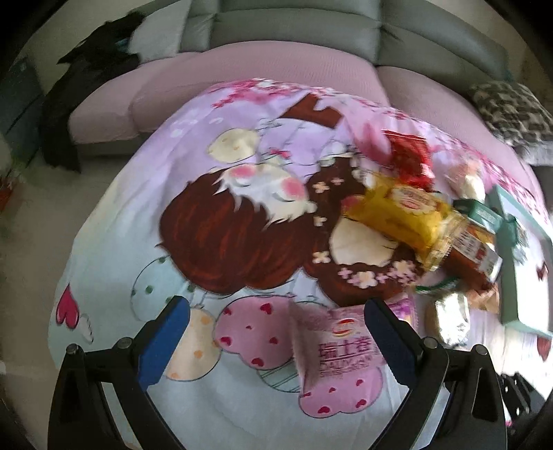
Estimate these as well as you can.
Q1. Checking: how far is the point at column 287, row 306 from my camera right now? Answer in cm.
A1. 15.8

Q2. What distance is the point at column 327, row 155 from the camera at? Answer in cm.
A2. 22.9

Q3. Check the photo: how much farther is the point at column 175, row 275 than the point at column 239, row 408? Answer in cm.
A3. 4.3

